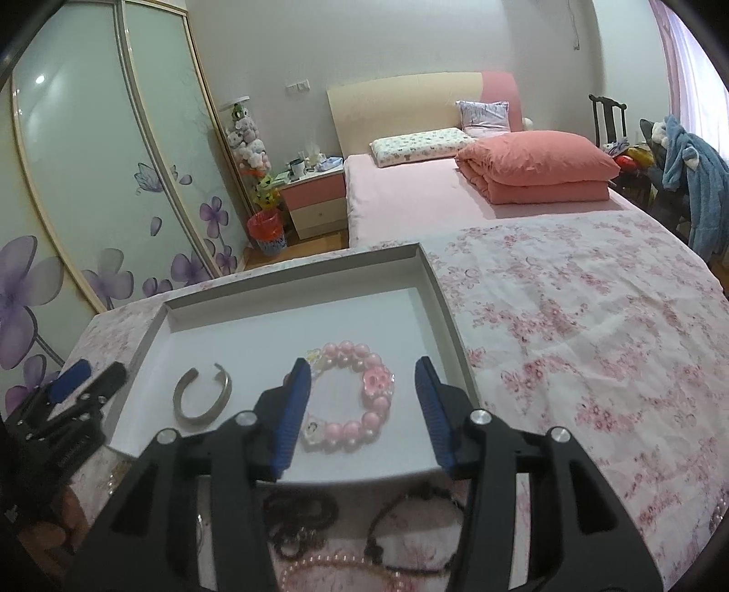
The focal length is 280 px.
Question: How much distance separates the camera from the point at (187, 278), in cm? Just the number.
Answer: 133.5

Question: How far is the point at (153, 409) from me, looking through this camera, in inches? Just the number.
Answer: 8.4

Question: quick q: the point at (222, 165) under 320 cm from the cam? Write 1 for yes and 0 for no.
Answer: 1

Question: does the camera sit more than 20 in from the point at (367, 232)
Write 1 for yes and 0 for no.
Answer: 1

